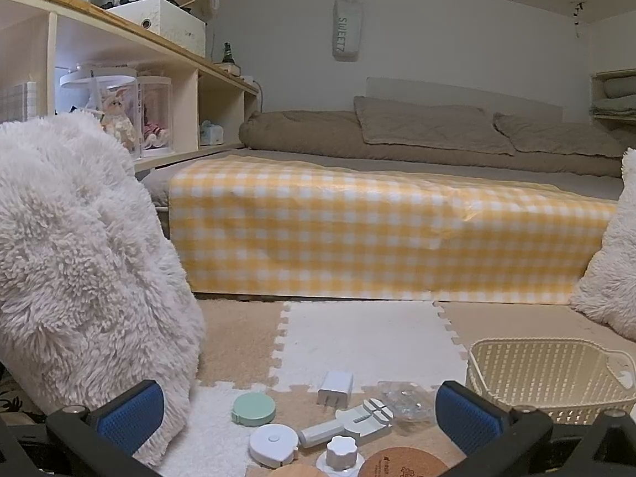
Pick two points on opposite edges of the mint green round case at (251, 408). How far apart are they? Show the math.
True size ~ 5.0 cm
Opposite edges: (232, 408), (275, 410)
Size in the image = sqrt((275 - 232)**2 + (410 - 408)**2) = 43 px
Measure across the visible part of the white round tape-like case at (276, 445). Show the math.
True size ~ 5.2 cm
Opposite edges: (248, 443), (298, 448)
Size in the image = sqrt((298 - 248)**2 + (448 - 443)**2) = 50 px
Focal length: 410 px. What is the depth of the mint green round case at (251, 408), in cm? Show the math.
Depth = focal length * true size / size in the image = 410 * 5.0 / 43 = 47.7 cm
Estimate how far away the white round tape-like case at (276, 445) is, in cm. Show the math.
Depth = focal length * true size / size in the image = 410 * 5.2 / 50 = 42.6 cm
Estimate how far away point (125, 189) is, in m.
0.446
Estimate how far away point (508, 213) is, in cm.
68.9
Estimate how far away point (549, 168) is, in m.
1.671
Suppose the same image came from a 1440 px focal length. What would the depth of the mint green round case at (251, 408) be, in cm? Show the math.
Depth = focal length * true size / size in the image = 1440 * 5.0 / 43 = 167.4 cm
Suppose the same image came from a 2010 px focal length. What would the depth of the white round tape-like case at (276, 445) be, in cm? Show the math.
Depth = focal length * true size / size in the image = 2010 * 5.2 / 50 = 209.0 cm
